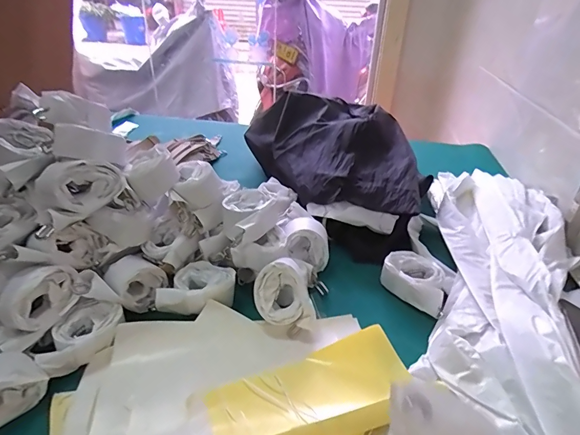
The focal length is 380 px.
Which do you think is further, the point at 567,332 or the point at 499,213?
the point at 499,213

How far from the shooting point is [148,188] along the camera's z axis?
1.897 feet

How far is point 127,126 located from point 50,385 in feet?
3.54

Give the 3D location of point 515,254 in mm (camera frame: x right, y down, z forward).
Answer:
(383, 63, 652)

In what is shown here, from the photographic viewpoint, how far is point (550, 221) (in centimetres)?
81.3

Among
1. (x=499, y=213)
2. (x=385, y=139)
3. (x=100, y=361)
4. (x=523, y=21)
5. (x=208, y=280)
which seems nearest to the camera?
(x=100, y=361)

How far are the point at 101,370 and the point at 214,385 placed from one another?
0.531ft

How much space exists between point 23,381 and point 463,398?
1.673 feet

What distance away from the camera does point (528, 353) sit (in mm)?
474

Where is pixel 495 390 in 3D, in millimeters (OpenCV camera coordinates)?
(240, 202, 448)

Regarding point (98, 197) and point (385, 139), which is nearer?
point (98, 197)

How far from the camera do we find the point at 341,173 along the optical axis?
0.79m

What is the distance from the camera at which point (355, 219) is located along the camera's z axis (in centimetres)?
74.6

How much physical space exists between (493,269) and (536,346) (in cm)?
19.1

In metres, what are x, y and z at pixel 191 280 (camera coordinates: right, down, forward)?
(-0.157, 0.100, 0.609)

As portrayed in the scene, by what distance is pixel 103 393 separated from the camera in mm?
480

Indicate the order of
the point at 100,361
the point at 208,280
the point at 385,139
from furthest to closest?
1. the point at 385,139
2. the point at 208,280
3. the point at 100,361

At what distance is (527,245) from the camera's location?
2.146 ft

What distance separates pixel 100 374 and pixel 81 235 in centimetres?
20.1

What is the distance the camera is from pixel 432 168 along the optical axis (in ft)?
4.04

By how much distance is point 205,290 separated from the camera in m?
0.58

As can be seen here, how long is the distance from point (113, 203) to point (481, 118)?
1373 mm

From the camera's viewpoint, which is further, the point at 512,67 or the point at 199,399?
the point at 512,67
